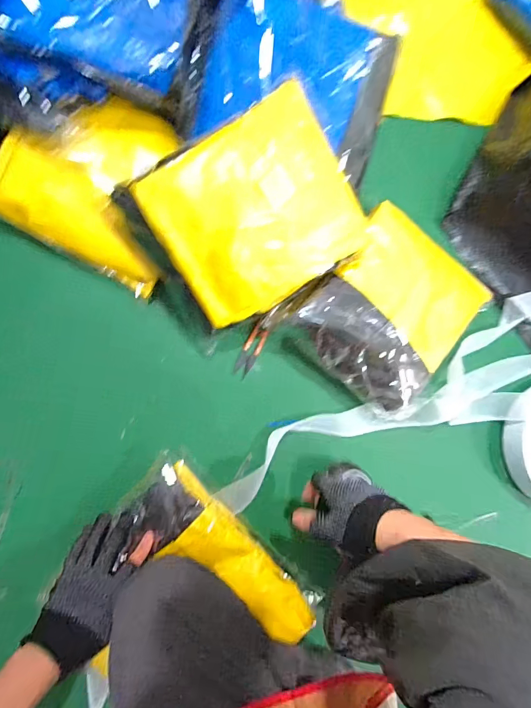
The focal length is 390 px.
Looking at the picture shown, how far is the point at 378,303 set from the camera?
561mm

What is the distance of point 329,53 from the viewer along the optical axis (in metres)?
0.501

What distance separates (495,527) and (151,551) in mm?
551

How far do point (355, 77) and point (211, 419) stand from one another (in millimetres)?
521

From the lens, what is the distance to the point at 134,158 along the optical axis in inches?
20.74

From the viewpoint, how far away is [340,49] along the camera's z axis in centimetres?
50.2

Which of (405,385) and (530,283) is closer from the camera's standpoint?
(405,385)

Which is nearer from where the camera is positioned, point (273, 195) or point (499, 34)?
point (273, 195)

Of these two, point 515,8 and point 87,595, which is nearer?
point 87,595

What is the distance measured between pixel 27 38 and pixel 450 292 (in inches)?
25.22

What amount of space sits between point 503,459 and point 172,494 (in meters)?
0.559

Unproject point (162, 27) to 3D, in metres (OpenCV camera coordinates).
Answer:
(-0.124, -0.392, 0.464)

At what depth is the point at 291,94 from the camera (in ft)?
1.583

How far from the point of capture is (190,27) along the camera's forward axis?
48.2cm

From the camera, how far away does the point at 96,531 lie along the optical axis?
0.493 m

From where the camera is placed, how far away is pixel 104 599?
0.456 meters

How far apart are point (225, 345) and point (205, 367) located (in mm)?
47

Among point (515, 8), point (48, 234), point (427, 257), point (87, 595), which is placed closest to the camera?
point (87, 595)

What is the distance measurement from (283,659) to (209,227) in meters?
0.514

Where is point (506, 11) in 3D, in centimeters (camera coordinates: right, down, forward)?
(43.6, -62.0, 70.1)

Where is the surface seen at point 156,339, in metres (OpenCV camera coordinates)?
(-0.168, -0.022, 0.596)

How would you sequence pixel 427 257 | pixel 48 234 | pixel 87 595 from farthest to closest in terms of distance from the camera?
1. pixel 427 257
2. pixel 48 234
3. pixel 87 595

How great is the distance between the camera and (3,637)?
521 mm
